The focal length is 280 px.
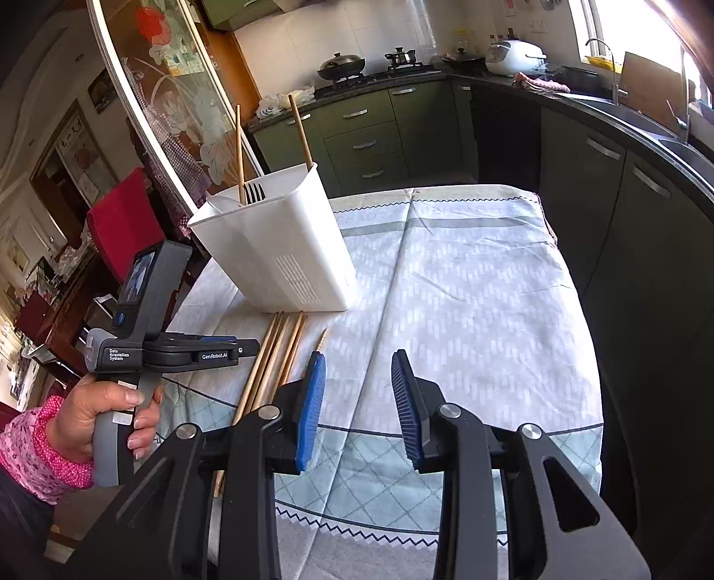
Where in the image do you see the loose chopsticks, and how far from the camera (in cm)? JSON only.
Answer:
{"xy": [272, 362], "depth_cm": 29.2}

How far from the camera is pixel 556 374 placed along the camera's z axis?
19.2cm

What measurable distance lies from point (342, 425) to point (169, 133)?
1129 millimetres

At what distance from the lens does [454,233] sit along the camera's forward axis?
0.35m

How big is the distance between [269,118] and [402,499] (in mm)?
1792

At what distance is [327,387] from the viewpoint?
10.14 inches

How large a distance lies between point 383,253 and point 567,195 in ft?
2.63

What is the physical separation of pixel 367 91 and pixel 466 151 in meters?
0.73

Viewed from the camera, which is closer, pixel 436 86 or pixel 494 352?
pixel 494 352

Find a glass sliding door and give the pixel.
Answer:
(170, 89)

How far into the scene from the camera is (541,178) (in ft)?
2.63

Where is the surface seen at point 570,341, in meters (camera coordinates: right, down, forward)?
(0.211, 0.045, 0.205)

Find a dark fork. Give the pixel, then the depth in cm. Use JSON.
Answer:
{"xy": [255, 192], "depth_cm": 26.7}

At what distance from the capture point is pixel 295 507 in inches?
7.23

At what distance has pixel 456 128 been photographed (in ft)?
4.75

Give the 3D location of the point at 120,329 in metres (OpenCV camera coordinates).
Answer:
(-0.170, 0.025, 0.144)

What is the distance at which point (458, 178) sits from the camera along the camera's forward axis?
1.69 m

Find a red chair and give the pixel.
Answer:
(121, 228)

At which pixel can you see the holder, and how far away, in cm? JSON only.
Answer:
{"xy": [286, 250], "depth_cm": 24.7}

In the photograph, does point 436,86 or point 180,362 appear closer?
point 180,362

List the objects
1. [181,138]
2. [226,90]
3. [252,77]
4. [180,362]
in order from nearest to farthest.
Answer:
[180,362] → [181,138] → [226,90] → [252,77]

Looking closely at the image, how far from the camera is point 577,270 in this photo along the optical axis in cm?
74.0

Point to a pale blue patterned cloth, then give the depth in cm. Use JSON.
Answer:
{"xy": [469, 286], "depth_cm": 28.6}
